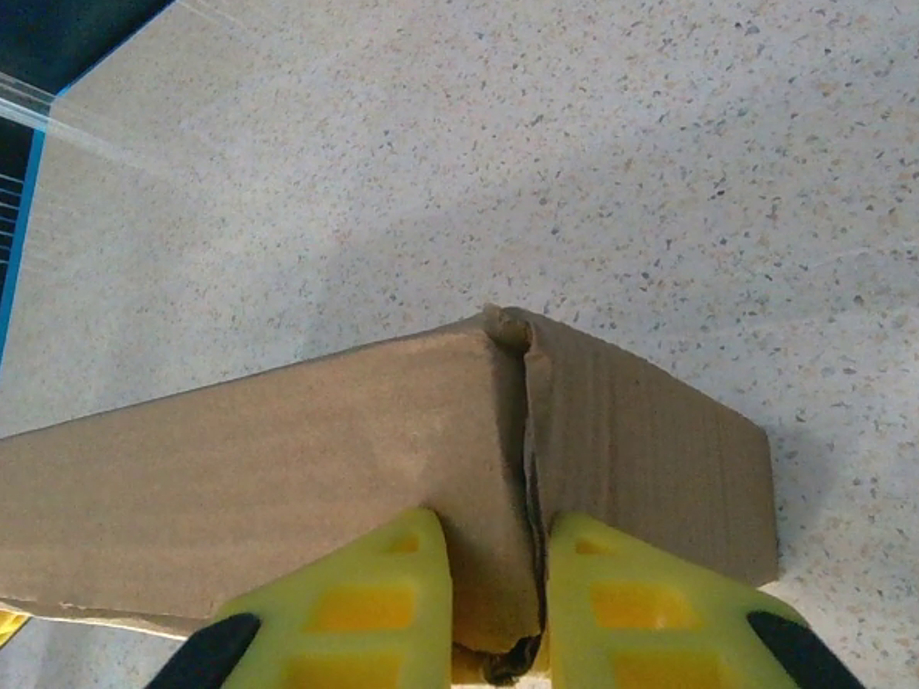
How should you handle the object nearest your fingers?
Grip gently to avoid crushing it.
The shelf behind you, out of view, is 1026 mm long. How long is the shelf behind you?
1026 mm.
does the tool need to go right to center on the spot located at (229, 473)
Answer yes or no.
No
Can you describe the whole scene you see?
A brown cardboard box with a worn, slightly open corner edge sits on a pale speckled surface. Two yellow gripper fingers with dark parts at the sides reach in from the bottom. Something dark with a blue edge is in the top left corner, and a bit of something yellow shows at the lower left.
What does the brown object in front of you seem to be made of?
Corrugated cardboard.
